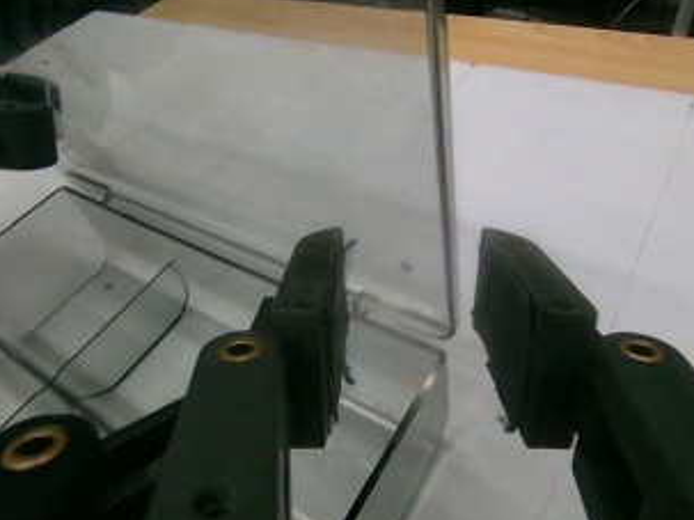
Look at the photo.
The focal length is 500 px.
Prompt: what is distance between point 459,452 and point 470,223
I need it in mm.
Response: Approximately 100 millimetres.

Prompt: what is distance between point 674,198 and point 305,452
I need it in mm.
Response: Approximately 180 millimetres.

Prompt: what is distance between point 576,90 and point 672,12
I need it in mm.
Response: Approximately 1488 millimetres.

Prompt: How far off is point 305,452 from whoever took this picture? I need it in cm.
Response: Maybe 16.4 centimetres.

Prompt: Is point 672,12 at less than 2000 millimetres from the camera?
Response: yes

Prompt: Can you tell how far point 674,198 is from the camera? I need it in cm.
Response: That's 20.2 centimetres.

